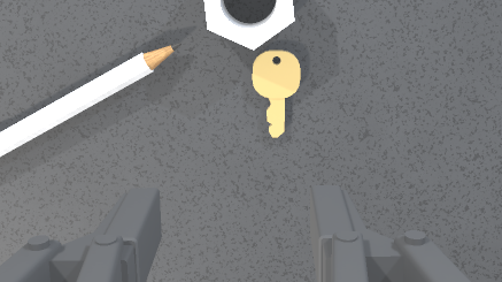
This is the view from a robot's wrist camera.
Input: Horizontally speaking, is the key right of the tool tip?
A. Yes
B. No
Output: A. Yes
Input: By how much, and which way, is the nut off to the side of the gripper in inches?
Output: 0.2 inches to the left.
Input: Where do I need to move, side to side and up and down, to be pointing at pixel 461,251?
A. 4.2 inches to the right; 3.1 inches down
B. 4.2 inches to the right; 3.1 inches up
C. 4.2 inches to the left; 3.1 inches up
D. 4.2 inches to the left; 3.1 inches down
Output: A. 4.2 inches to the right; 3.1 inches down
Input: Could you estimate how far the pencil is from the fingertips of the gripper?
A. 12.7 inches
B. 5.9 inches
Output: B. 5.9 inches
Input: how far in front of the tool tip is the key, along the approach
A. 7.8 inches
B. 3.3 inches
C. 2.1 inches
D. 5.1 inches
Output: D. 5.1 inches
